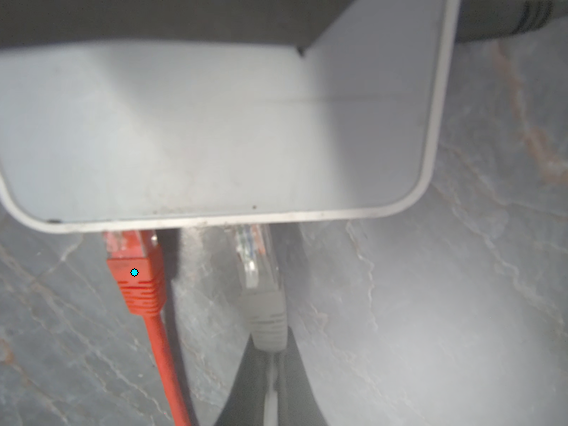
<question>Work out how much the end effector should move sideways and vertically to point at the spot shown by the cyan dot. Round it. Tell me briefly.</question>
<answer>Translate 4 centimeters left and 3 centimeters up.</answer>
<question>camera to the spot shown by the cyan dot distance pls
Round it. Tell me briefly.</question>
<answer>It's 8 centimeters away.</answer>
